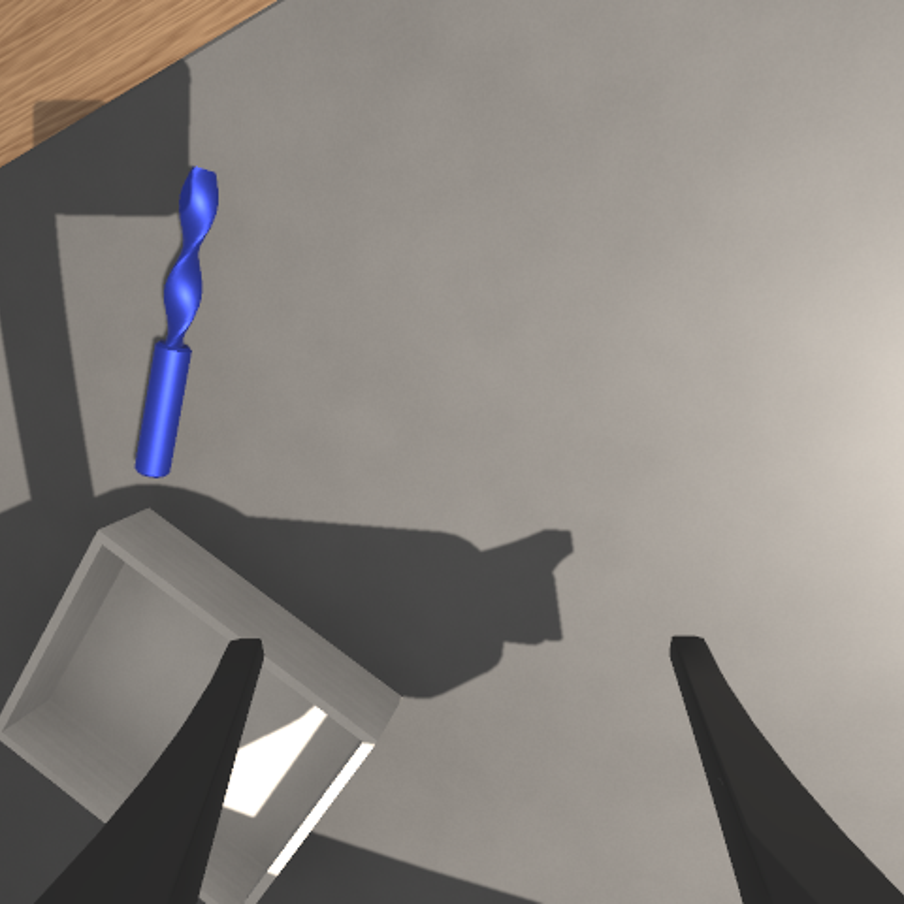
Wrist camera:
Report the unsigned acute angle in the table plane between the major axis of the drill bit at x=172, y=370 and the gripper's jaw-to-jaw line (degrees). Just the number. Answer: 74
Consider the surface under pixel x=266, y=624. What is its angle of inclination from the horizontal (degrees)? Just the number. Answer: 90
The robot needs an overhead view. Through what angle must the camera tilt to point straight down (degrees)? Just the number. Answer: 17
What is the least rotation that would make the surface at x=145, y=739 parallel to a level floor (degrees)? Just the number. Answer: 0
